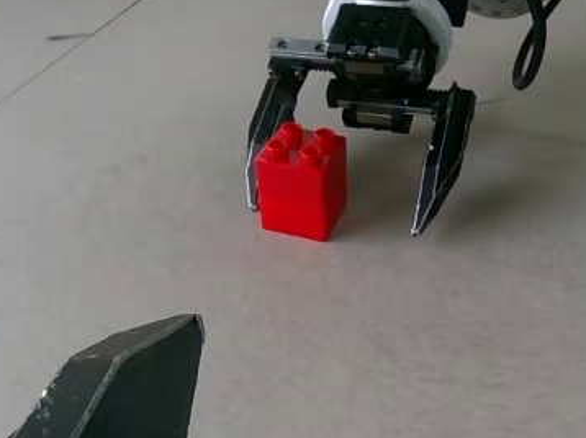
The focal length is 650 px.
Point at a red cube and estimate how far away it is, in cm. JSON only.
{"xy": [303, 185], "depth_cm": 27.2}
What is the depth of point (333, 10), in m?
0.287
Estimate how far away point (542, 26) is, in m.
0.318
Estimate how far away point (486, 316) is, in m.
0.254
